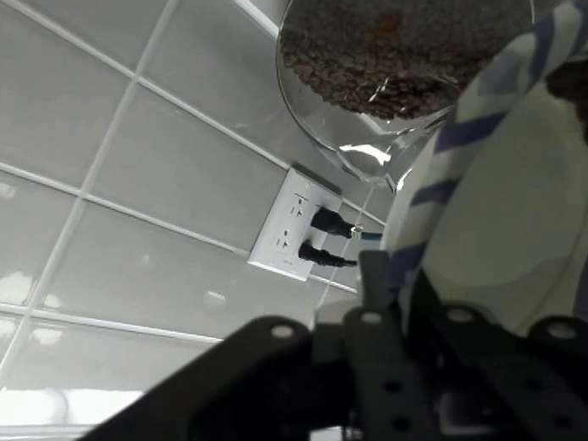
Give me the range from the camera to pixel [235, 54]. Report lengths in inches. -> Roughly 21.7 in.
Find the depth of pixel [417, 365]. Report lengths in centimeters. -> Roughly 10.4 cm.
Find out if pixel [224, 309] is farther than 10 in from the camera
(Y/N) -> Y.
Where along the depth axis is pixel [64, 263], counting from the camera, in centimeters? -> Roughly 49.4 cm.
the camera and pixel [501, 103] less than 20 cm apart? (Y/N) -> Y.
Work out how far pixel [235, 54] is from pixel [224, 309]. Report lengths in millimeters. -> Roughly 270 mm.
